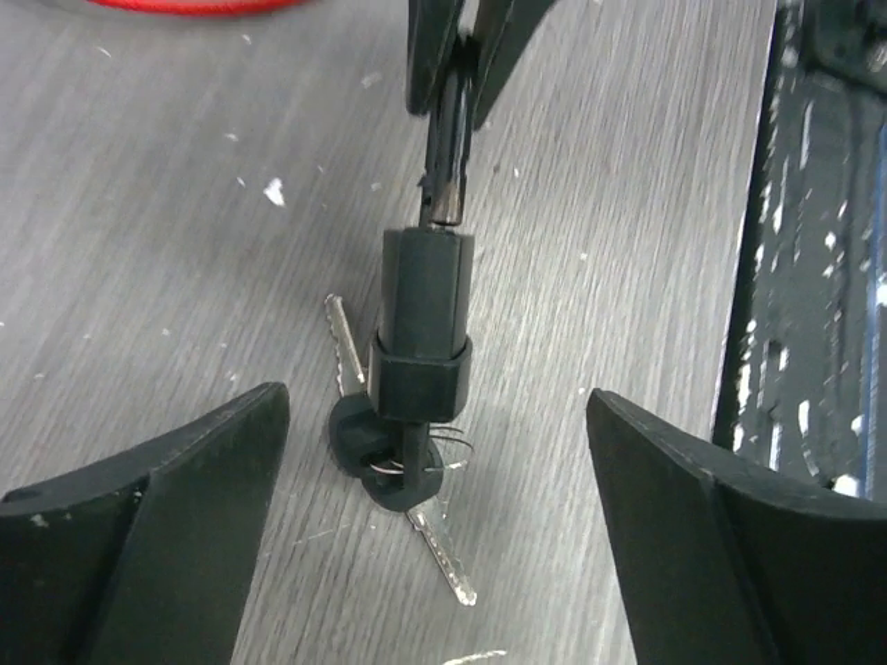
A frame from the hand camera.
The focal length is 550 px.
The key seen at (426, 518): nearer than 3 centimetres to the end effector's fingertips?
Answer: No
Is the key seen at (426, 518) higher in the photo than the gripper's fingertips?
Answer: No
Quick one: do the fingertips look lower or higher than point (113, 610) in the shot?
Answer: Higher
